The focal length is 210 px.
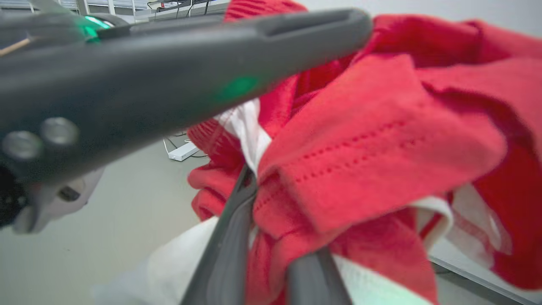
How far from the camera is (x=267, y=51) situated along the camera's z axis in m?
0.047

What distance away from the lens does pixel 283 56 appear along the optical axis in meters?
0.049

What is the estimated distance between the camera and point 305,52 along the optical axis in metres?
0.050

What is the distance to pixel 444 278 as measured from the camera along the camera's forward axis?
1.909ft

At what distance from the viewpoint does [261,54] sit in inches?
1.86
